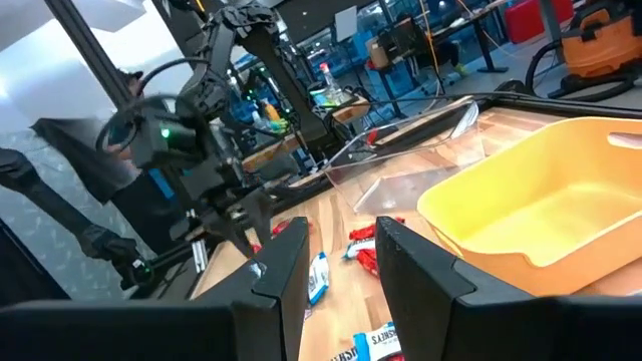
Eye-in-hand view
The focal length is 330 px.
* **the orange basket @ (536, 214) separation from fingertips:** 33.7 cm.
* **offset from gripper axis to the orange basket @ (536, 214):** 22.7 cm right, then 10.6 cm down.
